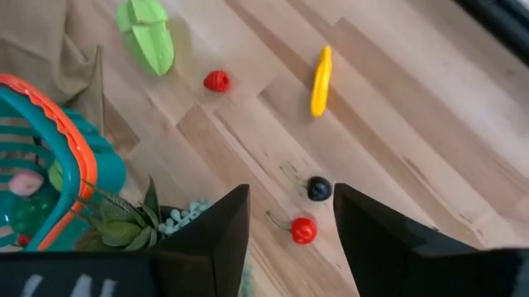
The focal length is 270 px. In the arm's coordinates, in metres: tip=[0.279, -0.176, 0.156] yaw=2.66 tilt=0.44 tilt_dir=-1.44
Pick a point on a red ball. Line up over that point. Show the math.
Red ball: pixel (303, 229)
Spot straight below the gripper: (322, 167)
Error right in the picture: about -0.018 m
Error up in the picture: about -0.061 m
Picture right, in the arm's axes = (cos(yaw), sin(yaw)) = (cos(2.66), sin(2.66)) = (-0.886, 0.463)
Picture up, in the arm's axes = (-sin(yaw), cos(yaw)) = (-0.463, -0.886)
Move = error right * picture right + error up * picture up = -0.018 * (-0.886, 0.463) + (-0.061) * (-0.463, -0.886) = (0.044, 0.046) m
Goal = tip + move = (0.279, -0.176) + (0.044, 0.046) = (0.323, -0.130) m
Length of the move = sqrt(0.044^2 + 0.046^2) = 0.064 m
Lined up already (within 0.02 m)? 0.064 >= 0.02, so no
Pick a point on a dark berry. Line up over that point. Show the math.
Dark berry: pixel (319, 189)
Spot straight below the gripper: (322, 167)
Error right in the picture: about -0.002 m
Error up in the picture: about -0.020 m
Picture right, in the arm's axes = (cos(yaw), sin(yaw)) = (cos(2.66), sin(2.66)) = (-0.886, 0.463)
Picture up, in the arm's axes = (-sin(yaw), cos(yaw)) = (-0.463, -0.886)
Move = error right * picture right + error up * picture up = -0.002 * (-0.886, 0.463) + (-0.020) * (-0.463, -0.886) = (0.011, 0.017) m
Goal = tip + move = (0.279, -0.176) + (0.011, 0.017) = (0.290, -0.159) m
Length of the move = sqrt(0.011^2 + 0.017^2) = 0.02025 m
Lined up already (within 0.02 m)? 0.02025 >= 0.02, so no
